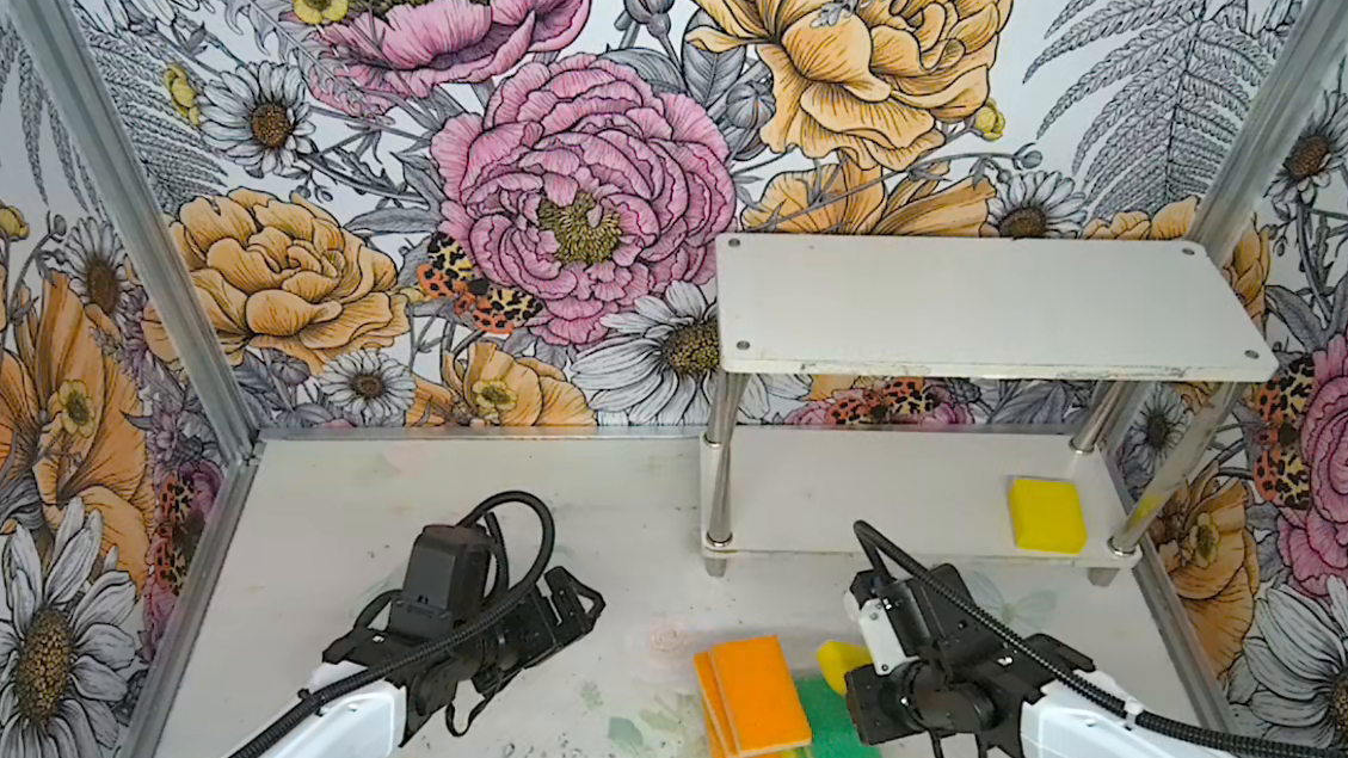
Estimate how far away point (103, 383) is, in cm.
97.5
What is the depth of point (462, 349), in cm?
118.9
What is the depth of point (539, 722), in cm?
97.0
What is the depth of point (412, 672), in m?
0.619
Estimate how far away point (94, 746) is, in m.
0.951
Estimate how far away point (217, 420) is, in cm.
122.8
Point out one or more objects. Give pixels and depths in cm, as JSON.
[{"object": "white two-tier shelf", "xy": [783, 491], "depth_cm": 108.2}]
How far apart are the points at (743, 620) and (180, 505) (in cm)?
71.0
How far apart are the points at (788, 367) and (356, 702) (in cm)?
47.3
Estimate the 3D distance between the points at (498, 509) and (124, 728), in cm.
55.3
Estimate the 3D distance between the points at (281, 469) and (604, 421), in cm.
44.5
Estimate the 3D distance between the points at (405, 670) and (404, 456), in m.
0.669
